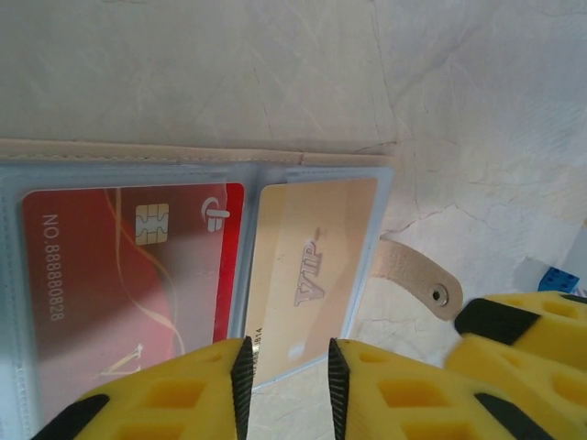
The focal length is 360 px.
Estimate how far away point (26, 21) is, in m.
0.07
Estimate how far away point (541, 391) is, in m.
0.09
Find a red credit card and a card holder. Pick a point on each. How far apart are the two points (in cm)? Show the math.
Red credit card: pixel (133, 265), depth ≈ 9.4 cm
Card holder: pixel (180, 247), depth ≈ 10.0 cm
Offset across the image ≈ 1.1 cm
Depth offset = 10.0 - 9.4 = 0.6 cm
Straight-line distance = √(offset across the image² + depth offset²) = √(1.1² + 0.6²) = 1.3 cm
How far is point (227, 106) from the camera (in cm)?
10.3
